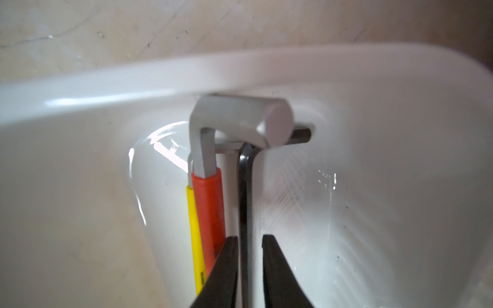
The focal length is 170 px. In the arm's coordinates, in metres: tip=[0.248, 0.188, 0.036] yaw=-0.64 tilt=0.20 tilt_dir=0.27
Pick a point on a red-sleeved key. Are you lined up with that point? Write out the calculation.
Red-sleeved key: pixel (209, 202)
Spot straight below the gripper: (243, 228)
Offset right in the image ~ -0.018 m
Offset up in the image ~ 0.034 m
Image right, in the arm's axes = (cos(yaw), sin(yaw)) = (cos(-0.64), sin(-0.64)) = (0.802, -0.597)
Image up, in the arm's axes = (-sin(yaw), cos(yaw)) = (0.597, 0.802)
Move = offset right * image right + offset up * image up = -0.018 * (0.802, -0.597) + 0.034 * (0.597, 0.802) = (0.006, 0.038) m
New position = tip + move = (0.248, 0.188) + (0.006, 0.038) = (0.254, 0.226) m
Distance to move = sqrt(0.006**2 + 0.038**2) = 0.038 m
Lined up (within 0.02 m)? 0.038 >= 0.02, so no
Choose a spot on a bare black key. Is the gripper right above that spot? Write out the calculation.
Bare black key: pixel (245, 192)
Spot straight below the gripper: (243, 228)
Offset right in the image ~ 0.001 m
Offset up in the image ~ 0.023 m
Image right, in the arm's axes = (cos(yaw), sin(yaw)) = (cos(-0.64), sin(-0.64)) = (0.802, -0.597)
Image up, in the arm's axes = (-sin(yaw), cos(yaw)) = (0.597, 0.802)
Move = offset right * image right + offset up * image up = 0.001 * (0.802, -0.597) + 0.023 * (0.597, 0.802) = (0.015, 0.018) m
New position = tip + move = (0.248, 0.188) + (0.015, 0.018) = (0.263, 0.206) m
Distance to move = sqrt(0.015**2 + 0.018**2) = 0.023 m
Lined up (within 0.02 m)? 0.023 >= 0.02, so no
